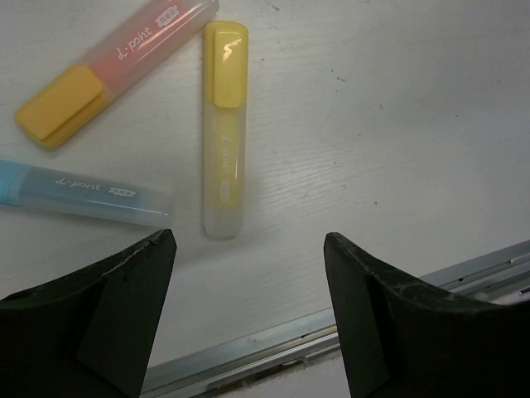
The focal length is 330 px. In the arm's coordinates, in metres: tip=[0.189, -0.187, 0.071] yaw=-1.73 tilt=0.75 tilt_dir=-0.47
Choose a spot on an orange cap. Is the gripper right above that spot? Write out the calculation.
Orange cap: pixel (65, 106)
Where the gripper would land: (227, 215)
Error right in the image ≈ -0.081 m
Error up in the image ≈ 0.061 m
Image right, in the arm's axes = (cos(yaw), sin(yaw)) = (cos(-1.73), sin(-1.73)) = (-0.159, -0.987)
Image up, in the arm's axes = (-sin(yaw), cos(yaw)) = (0.987, -0.159)
Move = error right × image right + error up × image up = -0.081 × (-0.159, -0.987) + 0.061 × (0.987, -0.159) = (0.073, 0.070) m
Target = tip + move = (0.189, -0.187) + (0.073, 0.070) = (0.262, -0.117) m
Distance to move = √(0.073² + 0.070²) = 0.101 m
Lined up (within 0.02 m)? 0.101 ≥ 0.02, so no
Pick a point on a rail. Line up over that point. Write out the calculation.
Rail: pixel (248, 348)
Where the gripper would land: (227, 215)
Error right in the image ≈ 0.017 m
Error up in the image ≈ -0.106 m
Image right, in the arm's axes = (cos(yaw), sin(yaw)) = (cos(-1.73), sin(-1.73)) = (-0.159, -0.987)
Image up, in the arm's axes = (-sin(yaw), cos(yaw)) = (0.987, -0.159)
Move = error right × image right + error up × image up = 0.017 × (-0.159, -0.987) + (-0.106) × (0.987, -0.159) = (-0.107, 0.000) m
Target = tip + move = (0.189, -0.187) + (-0.107, 0.000) = (0.082, -0.187) m
Distance to move = √((-0.107)² + 0.000²) = 0.107 m
Lined up to begin with (within 0.02 m)? 0.107 ≥ 0.02, so no
